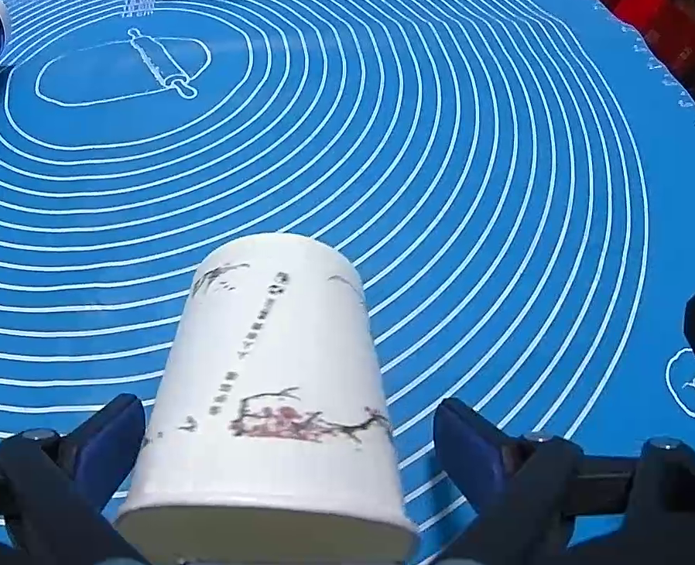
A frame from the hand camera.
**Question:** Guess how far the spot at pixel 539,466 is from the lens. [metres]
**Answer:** About 0.091 m.

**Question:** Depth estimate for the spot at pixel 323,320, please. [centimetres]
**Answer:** About 13.0 cm.

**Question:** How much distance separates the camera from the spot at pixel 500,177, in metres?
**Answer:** Roughly 0.247 m from the viewpoint.

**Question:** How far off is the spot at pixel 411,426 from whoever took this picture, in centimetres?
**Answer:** Depth: 17.7 cm.

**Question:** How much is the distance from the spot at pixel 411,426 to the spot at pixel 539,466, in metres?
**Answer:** Roughly 0.088 m in a straight line.

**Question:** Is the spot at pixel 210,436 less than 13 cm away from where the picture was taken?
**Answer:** Yes

